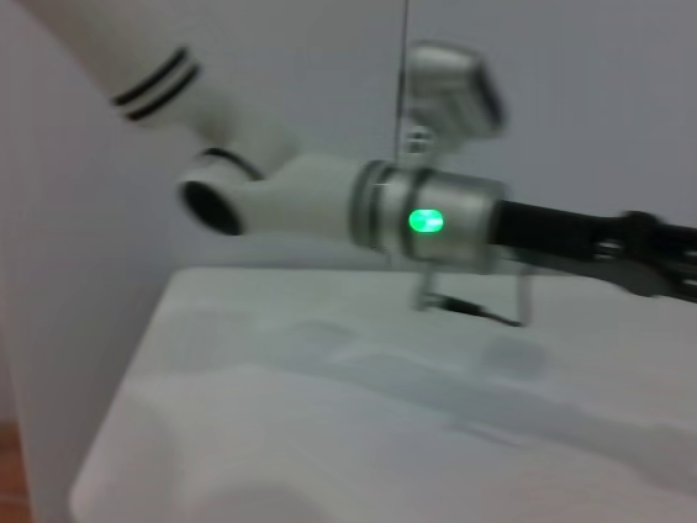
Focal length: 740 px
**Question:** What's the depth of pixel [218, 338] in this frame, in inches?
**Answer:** 24.2

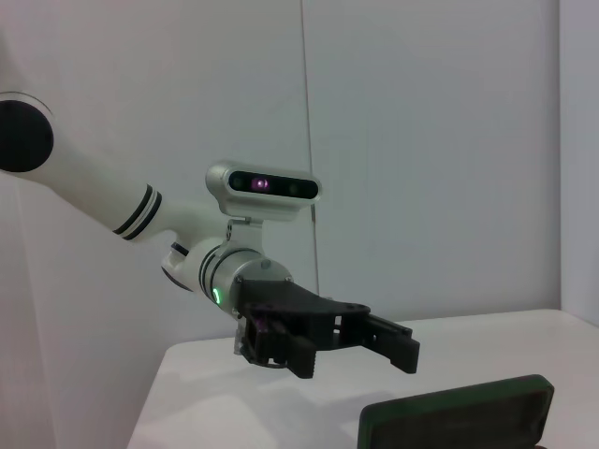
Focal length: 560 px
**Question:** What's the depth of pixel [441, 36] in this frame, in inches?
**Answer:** 30.9

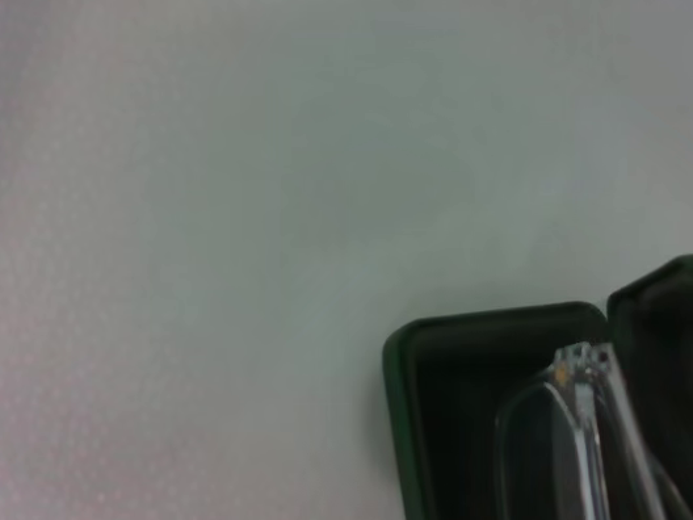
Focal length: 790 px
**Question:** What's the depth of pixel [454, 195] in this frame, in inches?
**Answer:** 10.0

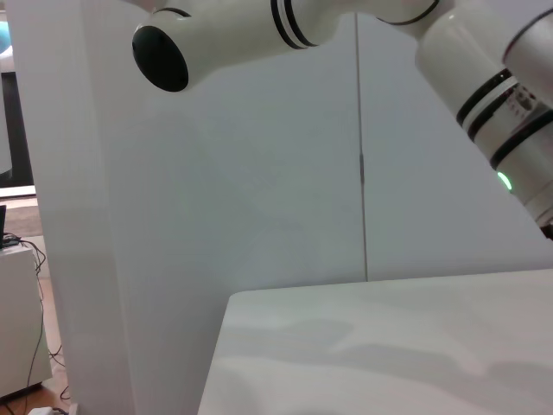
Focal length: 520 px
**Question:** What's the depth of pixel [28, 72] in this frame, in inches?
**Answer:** 56.7

